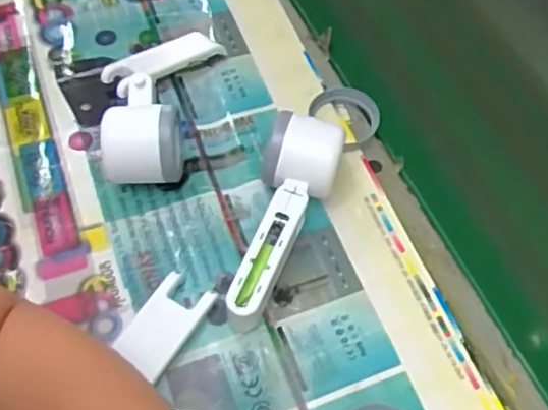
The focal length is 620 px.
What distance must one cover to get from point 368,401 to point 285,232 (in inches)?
4.93

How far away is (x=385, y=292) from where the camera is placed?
457 millimetres

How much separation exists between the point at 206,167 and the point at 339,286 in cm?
14.5

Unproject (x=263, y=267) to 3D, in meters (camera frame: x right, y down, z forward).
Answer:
(-0.007, 0.042, 0.419)

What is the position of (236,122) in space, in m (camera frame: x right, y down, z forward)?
(-0.032, -0.070, 0.529)

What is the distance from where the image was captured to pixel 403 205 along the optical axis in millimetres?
501

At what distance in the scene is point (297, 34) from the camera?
0.588m

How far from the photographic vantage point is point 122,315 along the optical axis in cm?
43.1

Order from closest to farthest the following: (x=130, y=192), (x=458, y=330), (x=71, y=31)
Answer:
(x=458, y=330), (x=130, y=192), (x=71, y=31)

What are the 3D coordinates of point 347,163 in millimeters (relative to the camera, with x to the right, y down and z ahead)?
(60, -34, 509)

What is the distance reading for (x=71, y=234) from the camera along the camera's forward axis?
464mm

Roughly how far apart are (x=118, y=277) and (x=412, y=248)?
22.0cm

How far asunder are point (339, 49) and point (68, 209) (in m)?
0.323

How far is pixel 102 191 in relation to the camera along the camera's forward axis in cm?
48.6

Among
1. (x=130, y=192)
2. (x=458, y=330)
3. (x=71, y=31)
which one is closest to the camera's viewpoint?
(x=458, y=330)

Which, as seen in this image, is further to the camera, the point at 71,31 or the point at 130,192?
the point at 71,31

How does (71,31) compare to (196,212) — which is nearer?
(196,212)

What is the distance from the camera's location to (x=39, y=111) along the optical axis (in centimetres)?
52.0

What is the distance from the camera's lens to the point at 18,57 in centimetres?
54.5

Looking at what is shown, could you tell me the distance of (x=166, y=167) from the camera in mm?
467

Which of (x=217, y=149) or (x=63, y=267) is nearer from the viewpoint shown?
(x=63, y=267)

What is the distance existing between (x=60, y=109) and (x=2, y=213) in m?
0.107

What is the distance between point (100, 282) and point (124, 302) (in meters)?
0.024
